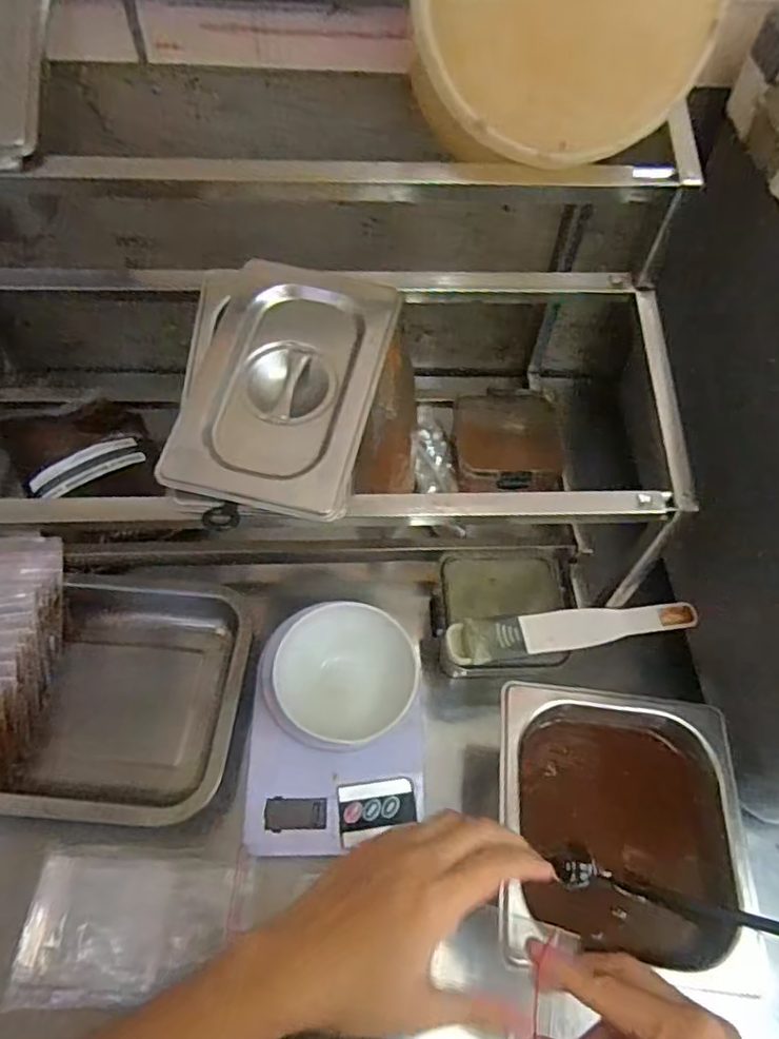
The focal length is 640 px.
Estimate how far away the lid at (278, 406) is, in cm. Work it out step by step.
Opposite edges: (308, 270), (249, 508)
Real size ≈ 15.9 cm
Size in the image = √((308 - 249)² + (508 - 270)²) = 245 px
Depth = focal length · real size / size in the image = 640 · 15.9 / 245 = 41.5 cm
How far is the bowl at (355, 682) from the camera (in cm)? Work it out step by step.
Opposite edges: (270, 673), (420, 673)
Real size ≈ 12.1 cm
Size in the image = 420 - 270 = 150 px
Depth = focal length · real size / size in the image = 640 · 12.1 / 150 = 51.6 cm
